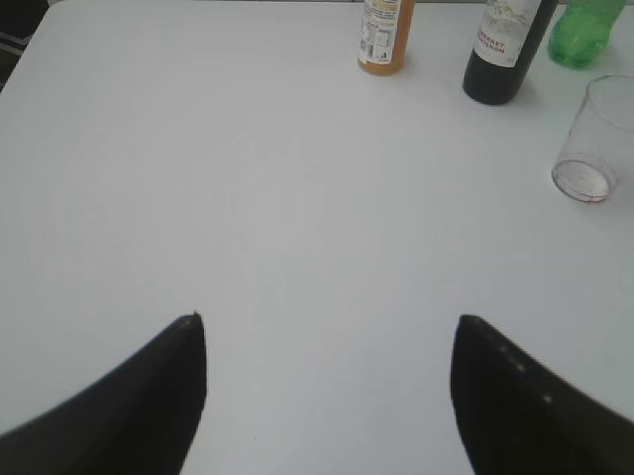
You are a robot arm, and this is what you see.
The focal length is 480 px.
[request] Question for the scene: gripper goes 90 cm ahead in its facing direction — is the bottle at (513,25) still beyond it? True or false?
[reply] false
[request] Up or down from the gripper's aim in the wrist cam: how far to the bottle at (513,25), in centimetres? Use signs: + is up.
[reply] 8.5
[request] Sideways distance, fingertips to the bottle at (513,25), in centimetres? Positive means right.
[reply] 17.1
